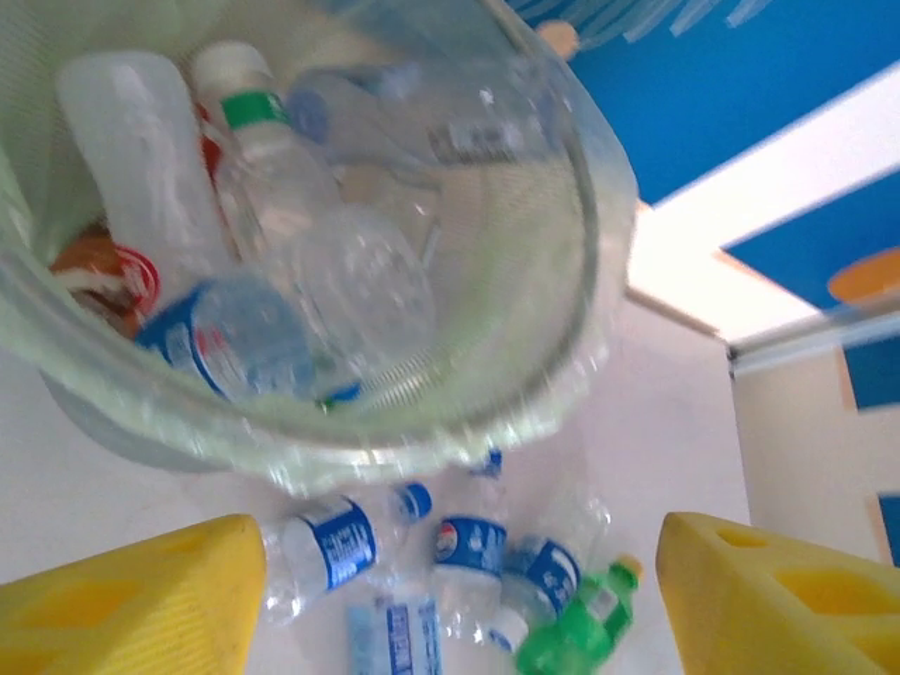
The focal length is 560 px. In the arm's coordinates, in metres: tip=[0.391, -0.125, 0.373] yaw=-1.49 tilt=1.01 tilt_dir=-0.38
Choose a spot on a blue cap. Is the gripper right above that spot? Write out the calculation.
Blue cap: pixel (414, 492)
Going straight down, the gripper lands at: (152, 571)
Error right in the picture: about 0.178 m
Error up in the picture: about 0.061 m
Picture right, in the arm's axes = (cos(yaw), sin(yaw)) = (cos(-1.49), sin(-1.49)) = (0.081, -0.997)
Picture up, in the arm's axes = (-sin(yaw), cos(yaw)) = (0.997, 0.081)
Move = error right * picture right + error up * picture up = 0.178 * (0.081, -0.997) + 0.061 * (0.997, 0.081) = (0.075, -0.173) m
Target = tip + move = (0.391, -0.125) + (0.075, -0.173) = (0.466, -0.298) m
Length of the move = sqrt(0.075^2 + (-0.173)^2) = 0.189 m
Lined up (within 0.02 m)? 0.189 >= 0.02, so no
